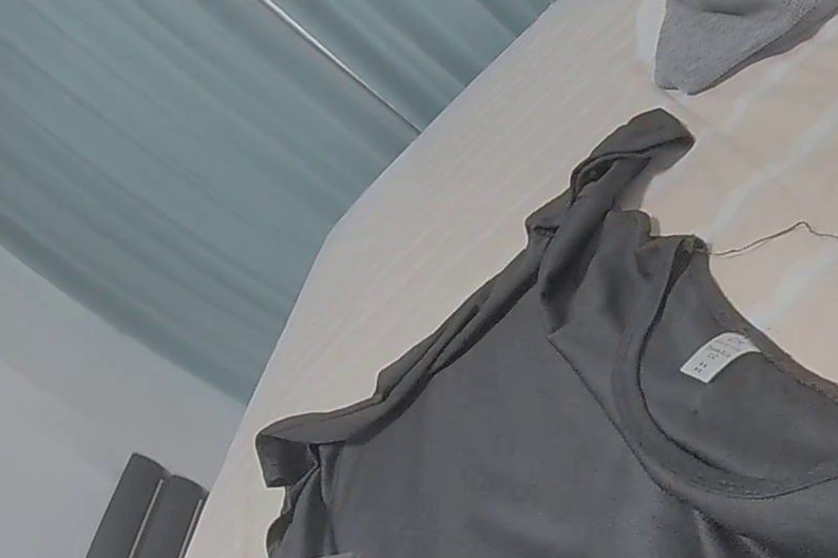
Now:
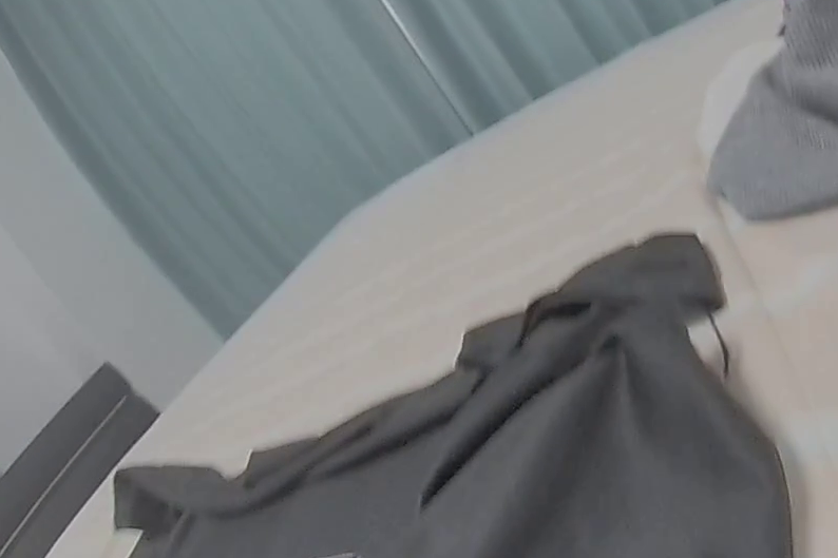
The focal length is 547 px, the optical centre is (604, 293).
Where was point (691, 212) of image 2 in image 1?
[653, 99]
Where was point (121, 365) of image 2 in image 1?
[150, 452]
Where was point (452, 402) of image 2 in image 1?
[532, 264]
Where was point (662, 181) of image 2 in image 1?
[622, 92]
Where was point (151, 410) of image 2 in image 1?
[190, 482]
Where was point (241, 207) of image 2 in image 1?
[218, 266]
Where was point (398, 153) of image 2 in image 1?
[354, 169]
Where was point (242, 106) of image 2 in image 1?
[194, 170]
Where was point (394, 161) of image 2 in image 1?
[352, 178]
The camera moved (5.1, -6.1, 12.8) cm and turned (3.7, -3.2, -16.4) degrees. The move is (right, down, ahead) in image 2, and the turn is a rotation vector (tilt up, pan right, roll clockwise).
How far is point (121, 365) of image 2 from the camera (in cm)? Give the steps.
Same point in image 1: (150, 452)
Lens distortion: too large to triangulate
Estimated depth ≈ 174.8 cm
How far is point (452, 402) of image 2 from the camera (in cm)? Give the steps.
Same point in image 1: (532, 264)
Lens distortion: small
With the camera's turn undone = (532, 264) rotated by (-3.7, 3.2, 16.4) degrees = (569, 284)
Shift in y = 284 − 402 = -118 px
Pixels from centre = 284 − 293 = -9 px
Depth = (focal length × move down − pixels from centre × move ahead) / shift = (547 × (-6.1) − (-9) × 12.8) / (-118) = (-3336.7 − (-115.2)) / (-118) = -3221.5 / (-118) = 27.3 cm
